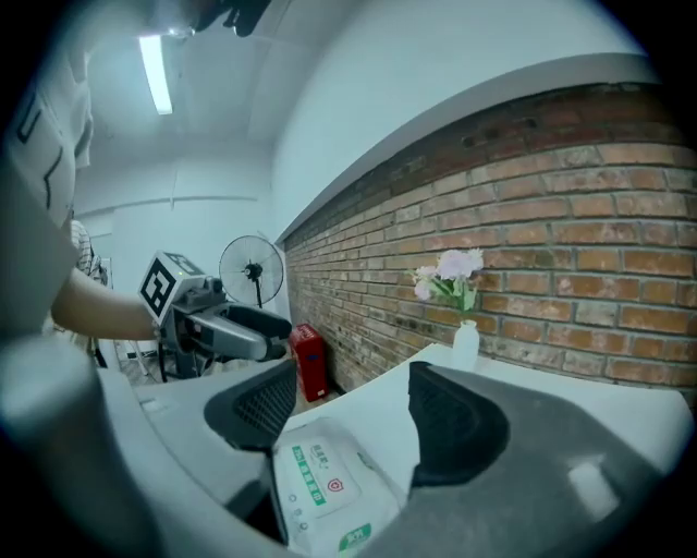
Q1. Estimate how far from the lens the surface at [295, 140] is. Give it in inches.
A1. ~47.5 in

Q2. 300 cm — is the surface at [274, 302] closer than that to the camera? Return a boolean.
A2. true

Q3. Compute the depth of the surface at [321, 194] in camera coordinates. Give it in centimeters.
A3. ~86.8 cm

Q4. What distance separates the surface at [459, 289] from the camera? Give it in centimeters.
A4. ~32.7 cm

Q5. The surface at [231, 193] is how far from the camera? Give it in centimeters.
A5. ~191.9 cm

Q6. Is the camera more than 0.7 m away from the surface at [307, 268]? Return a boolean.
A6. true

